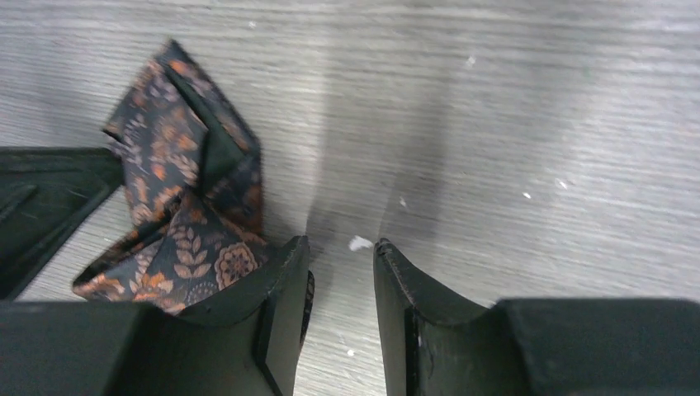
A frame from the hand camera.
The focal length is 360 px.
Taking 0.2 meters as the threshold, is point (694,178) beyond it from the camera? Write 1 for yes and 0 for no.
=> 0
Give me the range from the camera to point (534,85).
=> Around 0.11 meters
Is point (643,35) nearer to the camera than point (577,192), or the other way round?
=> Point (643,35)
